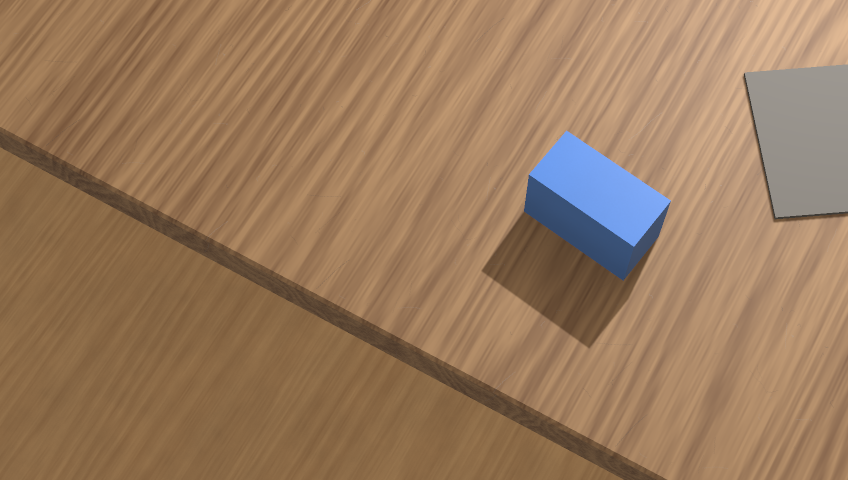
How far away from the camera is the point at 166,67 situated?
79.3 centimetres

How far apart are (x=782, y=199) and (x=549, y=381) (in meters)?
0.164

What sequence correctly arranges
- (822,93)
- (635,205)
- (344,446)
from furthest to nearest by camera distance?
(344,446)
(822,93)
(635,205)

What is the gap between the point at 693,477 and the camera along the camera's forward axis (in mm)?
693

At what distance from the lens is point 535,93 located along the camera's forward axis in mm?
785

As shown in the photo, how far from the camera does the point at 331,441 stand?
4.394 feet

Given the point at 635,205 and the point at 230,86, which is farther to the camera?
the point at 230,86

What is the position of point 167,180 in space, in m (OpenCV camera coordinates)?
(-0.139, -0.032, 0.763)

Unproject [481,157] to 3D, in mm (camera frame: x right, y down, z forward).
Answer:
(31, -45, 768)

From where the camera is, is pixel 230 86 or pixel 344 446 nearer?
pixel 230 86

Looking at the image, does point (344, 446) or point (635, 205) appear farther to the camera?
point (344, 446)

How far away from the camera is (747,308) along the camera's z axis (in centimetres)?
73.0

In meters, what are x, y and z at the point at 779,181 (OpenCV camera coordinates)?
(0.192, -0.032, 0.758)

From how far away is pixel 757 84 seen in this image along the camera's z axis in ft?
2.571

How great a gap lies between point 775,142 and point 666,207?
0.323 feet

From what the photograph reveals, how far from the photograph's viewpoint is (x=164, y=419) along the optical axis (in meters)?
1.349

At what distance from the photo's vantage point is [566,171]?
71.6 centimetres

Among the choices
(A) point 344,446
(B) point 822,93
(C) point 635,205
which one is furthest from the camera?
(A) point 344,446

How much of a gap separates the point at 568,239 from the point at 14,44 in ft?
1.094

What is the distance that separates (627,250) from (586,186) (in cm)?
3.8

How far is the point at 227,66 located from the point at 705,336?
0.303m

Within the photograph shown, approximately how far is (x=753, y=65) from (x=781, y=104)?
30mm

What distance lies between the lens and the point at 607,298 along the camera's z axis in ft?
2.405
